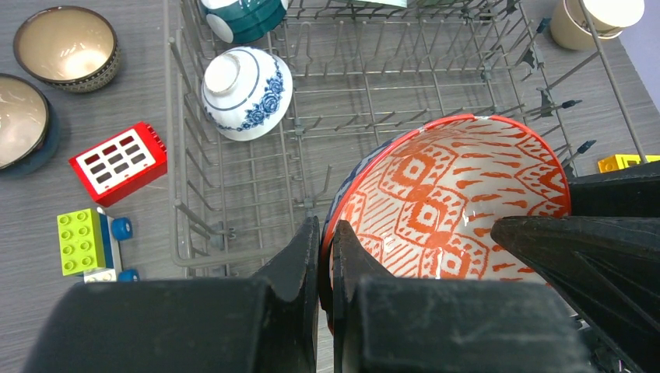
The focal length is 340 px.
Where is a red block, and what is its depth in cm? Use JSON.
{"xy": [120, 165], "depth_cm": 40.5}
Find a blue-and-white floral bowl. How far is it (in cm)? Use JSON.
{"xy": [248, 81], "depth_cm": 36.7}
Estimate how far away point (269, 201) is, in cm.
45.1
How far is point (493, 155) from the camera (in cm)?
15.5
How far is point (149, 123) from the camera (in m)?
0.43
